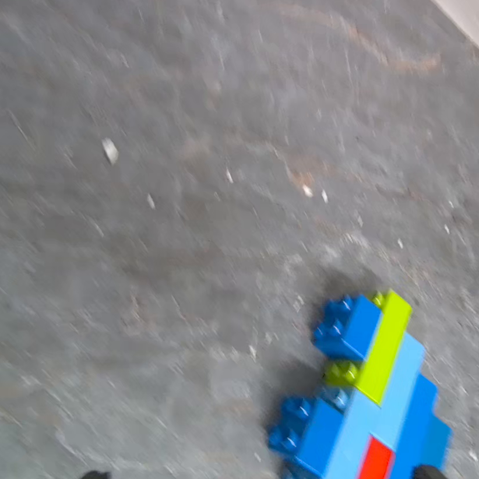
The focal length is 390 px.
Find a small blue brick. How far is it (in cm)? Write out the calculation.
Location: (343, 334)
Endpoints: (335, 359), (359, 295)
Apparent size = √((359 − 335)² + (359 − 295)²) = 68 px
Actual size ≈ 3.9 cm
Depth = focal length × actual size / apparent size = 390 × 3.9 / 68 = 22.4 cm
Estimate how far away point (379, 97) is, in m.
0.32
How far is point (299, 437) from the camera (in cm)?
20.9
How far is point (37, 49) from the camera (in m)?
0.21
